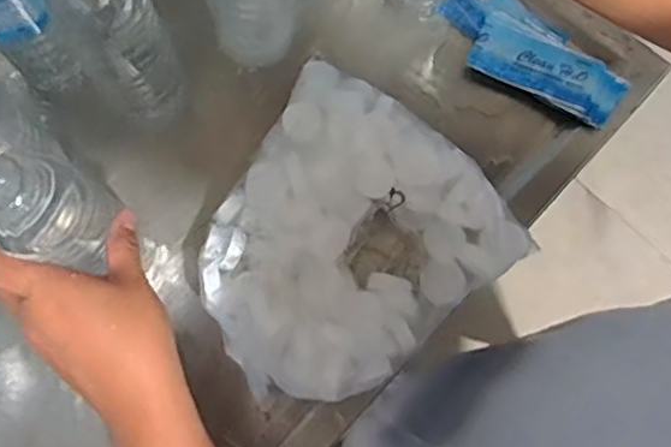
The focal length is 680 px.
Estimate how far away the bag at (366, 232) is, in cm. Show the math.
Opposite edges: (229, 355), (463, 150)
Actual span: about 22.7 cm
Span in the image = sqrt((463 - 229)^2 + (355 - 150)^2) = 311 px
Distance from the camera = focal length * actual span / span in the image = 680 * 22.7 / 311 = 49.6 cm
